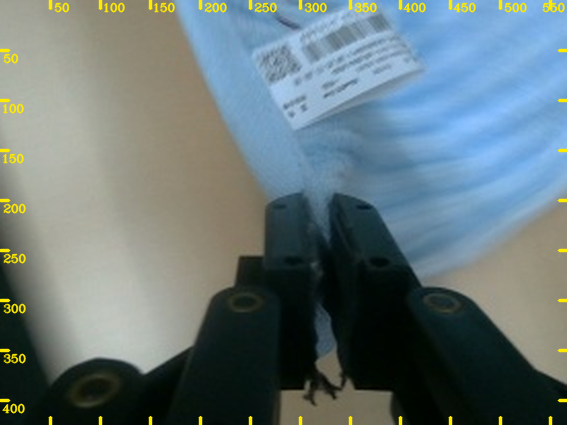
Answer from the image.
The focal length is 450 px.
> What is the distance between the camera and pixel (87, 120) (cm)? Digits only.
20.6
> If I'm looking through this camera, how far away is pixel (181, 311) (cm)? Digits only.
20.5
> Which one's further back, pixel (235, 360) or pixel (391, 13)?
pixel (391, 13)
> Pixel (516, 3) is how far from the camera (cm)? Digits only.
23.5
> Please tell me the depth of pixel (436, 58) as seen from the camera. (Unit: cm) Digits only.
22.6
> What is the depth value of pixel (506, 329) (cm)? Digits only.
23.0
